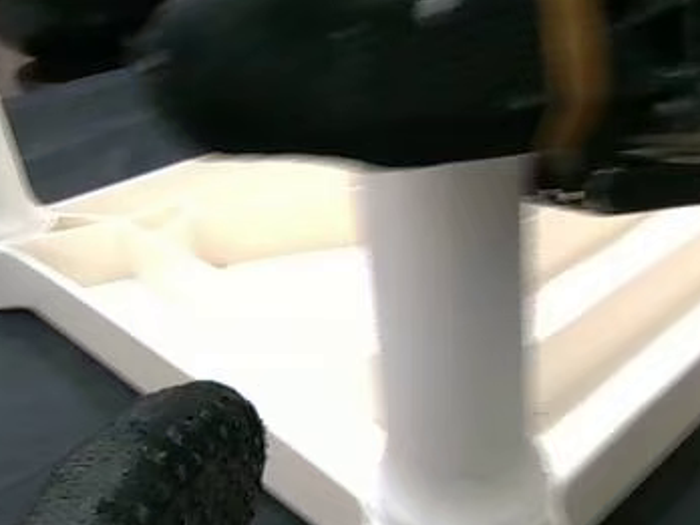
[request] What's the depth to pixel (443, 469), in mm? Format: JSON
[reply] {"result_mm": 176}
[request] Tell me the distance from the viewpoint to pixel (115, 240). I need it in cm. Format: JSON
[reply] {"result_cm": 41.3}
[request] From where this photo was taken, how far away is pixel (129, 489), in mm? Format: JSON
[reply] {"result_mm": 72}
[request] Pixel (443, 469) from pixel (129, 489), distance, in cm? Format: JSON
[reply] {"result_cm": 11.4}
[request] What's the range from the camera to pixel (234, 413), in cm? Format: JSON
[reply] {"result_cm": 9.5}
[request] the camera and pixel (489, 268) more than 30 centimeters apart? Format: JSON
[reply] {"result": false}
